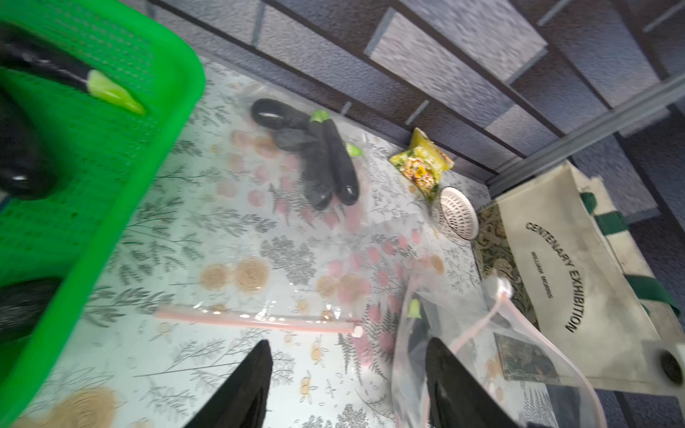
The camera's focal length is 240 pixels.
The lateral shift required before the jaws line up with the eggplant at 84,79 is 29 cm left.
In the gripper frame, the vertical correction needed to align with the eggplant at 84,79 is 9 cm up.
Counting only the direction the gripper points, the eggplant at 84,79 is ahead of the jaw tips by 24 cm.
